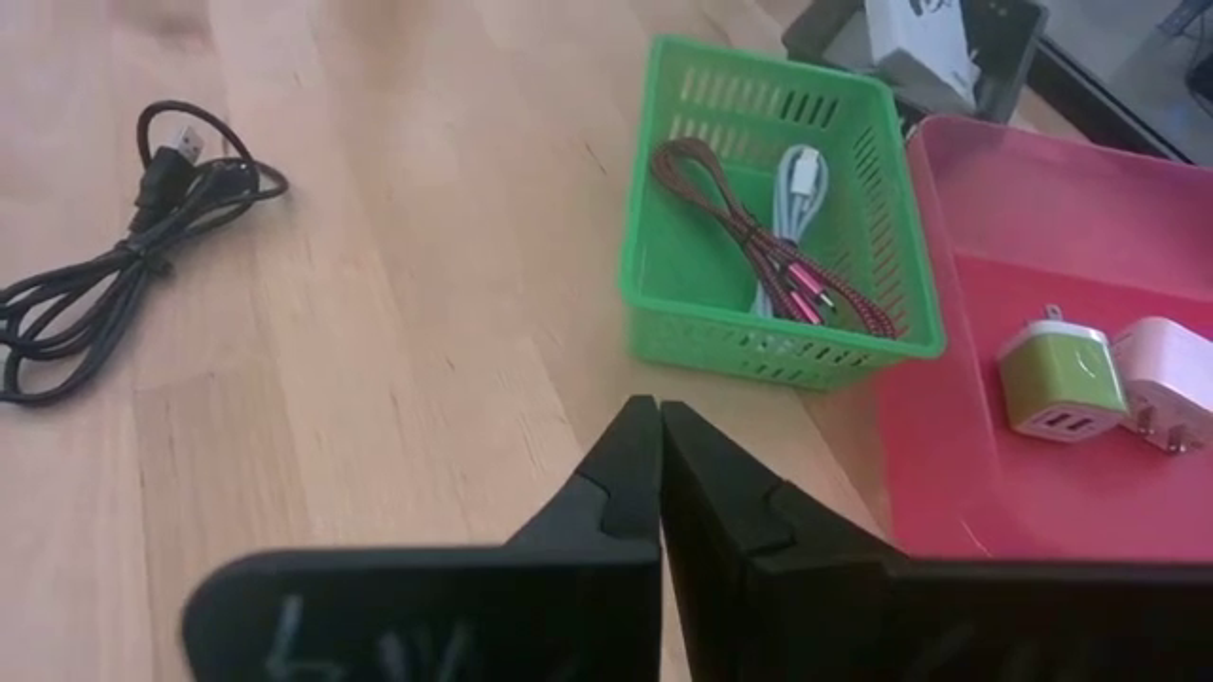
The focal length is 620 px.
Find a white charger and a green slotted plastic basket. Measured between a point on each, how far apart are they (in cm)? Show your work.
White charger: at (1160, 351), depth ≈ 25.8 cm
Green slotted plastic basket: at (755, 103), depth ≈ 29.0 cm
Offset across the image ≈ 20.2 cm
Depth offset = 29.0 - 25.8 = 3.2 cm
Distance = √(offset across the image² + depth offset²) = √(20.2² + 3.2²) = 20.5 cm
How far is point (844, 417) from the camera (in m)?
0.248
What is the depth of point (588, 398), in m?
0.236
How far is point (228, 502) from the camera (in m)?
0.197
